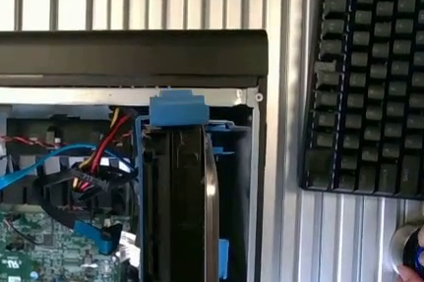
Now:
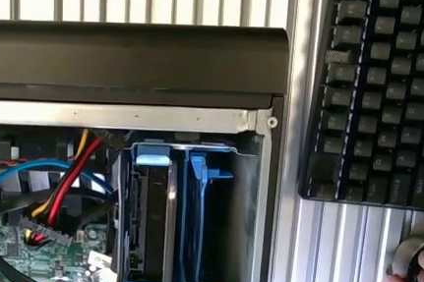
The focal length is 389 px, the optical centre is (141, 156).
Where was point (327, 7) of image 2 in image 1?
[313, 28]
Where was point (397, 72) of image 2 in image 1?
[376, 76]
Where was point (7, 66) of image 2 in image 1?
[59, 62]
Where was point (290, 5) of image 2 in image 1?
[283, 27]
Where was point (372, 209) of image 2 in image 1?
[367, 200]
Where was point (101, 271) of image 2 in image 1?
[127, 247]
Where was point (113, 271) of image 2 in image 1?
[137, 246]
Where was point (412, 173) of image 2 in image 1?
[398, 163]
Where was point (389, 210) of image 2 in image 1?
[383, 200]
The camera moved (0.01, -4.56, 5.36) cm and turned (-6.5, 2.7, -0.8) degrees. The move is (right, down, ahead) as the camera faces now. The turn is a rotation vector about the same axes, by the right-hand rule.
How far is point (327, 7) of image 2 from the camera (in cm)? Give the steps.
In image 1: (313, 28)
Lens distortion: small
Without the rotation = (313, 28) rotated by (6.5, -2.7, 0.8) degrees = (301, -17)
Disparity in x = 301 - 327 = -26 px
Pixels from centre = 301 - 141 = 160 px
Depth = (focal length × move right - pixels from centre × move ahead) / disparity = (389 × 0.01 - 160 × 5.36) / (-26) = (3.89 - 857.6) / (-26) = -853.71 / (-26) = 32.8 cm
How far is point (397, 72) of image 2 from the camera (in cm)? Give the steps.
In image 1: (376, 76)
Lens distortion: too large to triangulate
Depth by eye ≈ 30.1 cm
